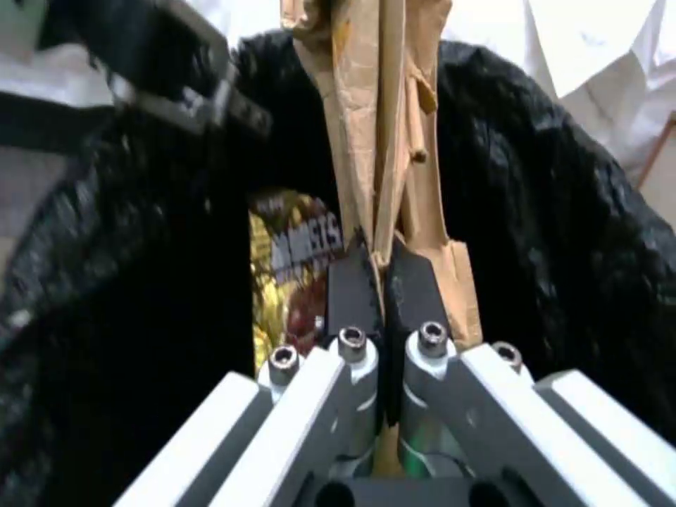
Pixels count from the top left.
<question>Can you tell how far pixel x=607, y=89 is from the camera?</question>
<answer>Approx. 57.6 cm</answer>
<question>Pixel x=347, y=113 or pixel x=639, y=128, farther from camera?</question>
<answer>Pixel x=639, y=128</answer>
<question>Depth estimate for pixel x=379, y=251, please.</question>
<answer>Approx. 12.0 cm</answer>
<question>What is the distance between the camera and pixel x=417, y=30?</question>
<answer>Approx. 13.7 cm</answer>
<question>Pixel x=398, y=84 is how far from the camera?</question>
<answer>Approx. 11.7 cm</answer>
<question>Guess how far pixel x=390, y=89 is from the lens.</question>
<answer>Approx. 11.9 cm</answer>
